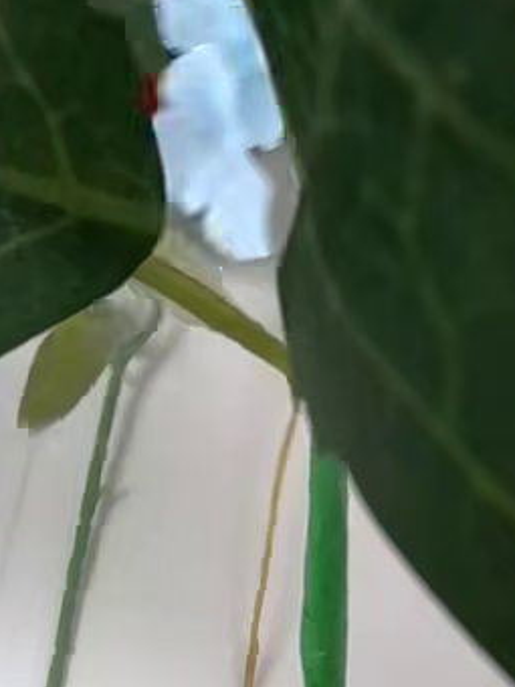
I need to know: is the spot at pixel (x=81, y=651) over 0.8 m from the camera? nope
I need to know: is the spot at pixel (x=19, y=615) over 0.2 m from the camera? yep
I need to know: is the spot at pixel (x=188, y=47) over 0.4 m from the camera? nope
